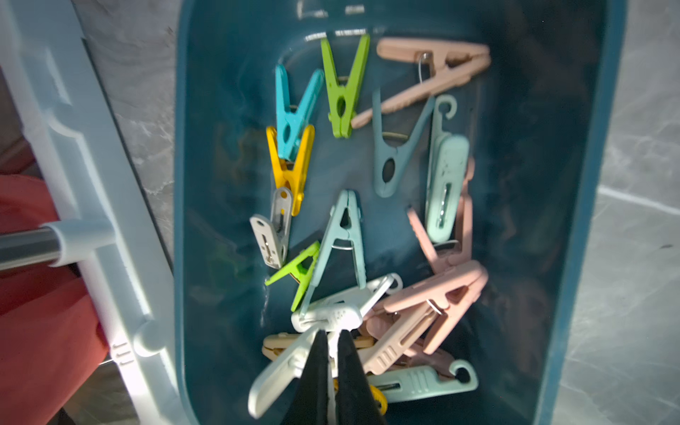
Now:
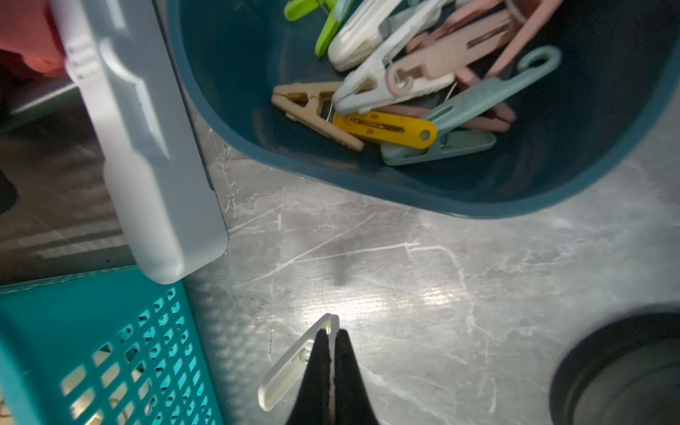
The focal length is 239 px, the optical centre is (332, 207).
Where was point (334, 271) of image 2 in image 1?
out of view
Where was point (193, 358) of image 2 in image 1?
out of view
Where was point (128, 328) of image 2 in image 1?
out of view
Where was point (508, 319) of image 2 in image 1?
out of view
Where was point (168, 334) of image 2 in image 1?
out of view
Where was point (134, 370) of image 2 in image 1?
out of view
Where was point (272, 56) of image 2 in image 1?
[260, 313]
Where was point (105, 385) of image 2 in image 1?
out of view
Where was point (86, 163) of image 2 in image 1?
hidden
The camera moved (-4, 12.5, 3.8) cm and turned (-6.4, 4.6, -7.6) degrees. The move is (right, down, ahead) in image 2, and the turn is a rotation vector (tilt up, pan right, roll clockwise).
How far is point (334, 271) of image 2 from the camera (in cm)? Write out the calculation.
In image 1: out of view, so can't triangulate
Depth ~ 16.6 cm
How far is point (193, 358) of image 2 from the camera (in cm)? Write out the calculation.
In image 1: out of view, so can't triangulate
Depth ~ 17.9 cm
